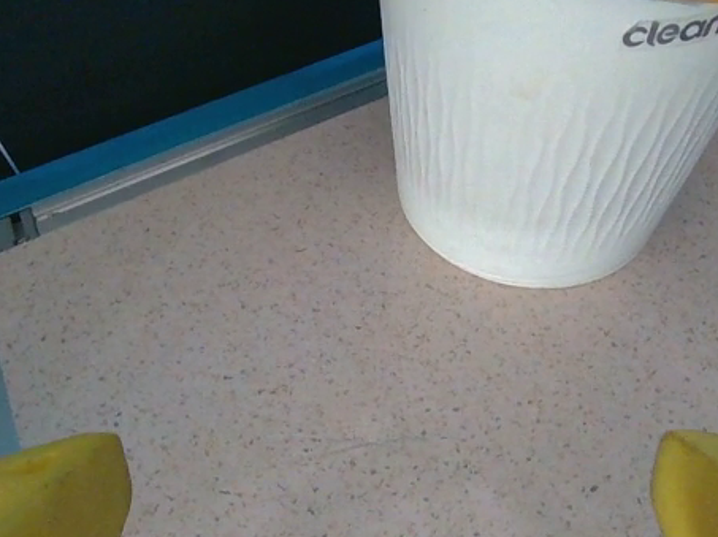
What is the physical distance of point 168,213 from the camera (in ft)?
1.741

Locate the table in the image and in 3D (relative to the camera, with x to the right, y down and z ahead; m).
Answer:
(267, 354), at (-0.065, 0.060, 0.446)

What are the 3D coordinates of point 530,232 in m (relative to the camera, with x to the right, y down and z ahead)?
(0.115, -0.025, 0.411)

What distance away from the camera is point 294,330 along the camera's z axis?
457 mm

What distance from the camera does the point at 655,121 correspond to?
12.76 inches

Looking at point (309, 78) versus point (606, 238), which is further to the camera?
point (309, 78)

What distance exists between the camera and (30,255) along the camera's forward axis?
510mm

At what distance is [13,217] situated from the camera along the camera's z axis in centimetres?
56.5

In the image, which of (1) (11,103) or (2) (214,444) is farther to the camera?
(1) (11,103)

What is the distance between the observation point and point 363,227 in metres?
0.512

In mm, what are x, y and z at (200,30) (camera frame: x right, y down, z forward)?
(-149, -224, 576)

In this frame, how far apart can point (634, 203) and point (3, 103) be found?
514mm

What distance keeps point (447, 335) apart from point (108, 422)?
237 millimetres

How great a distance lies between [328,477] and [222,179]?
28.1 centimetres

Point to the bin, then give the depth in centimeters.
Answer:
(552,116), 32.5 centimeters

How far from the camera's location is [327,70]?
66.3 centimetres

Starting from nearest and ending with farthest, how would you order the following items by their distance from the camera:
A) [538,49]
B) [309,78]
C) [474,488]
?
[538,49] < [474,488] < [309,78]

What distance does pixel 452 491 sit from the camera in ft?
1.256

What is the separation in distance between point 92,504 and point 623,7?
27.5 centimetres
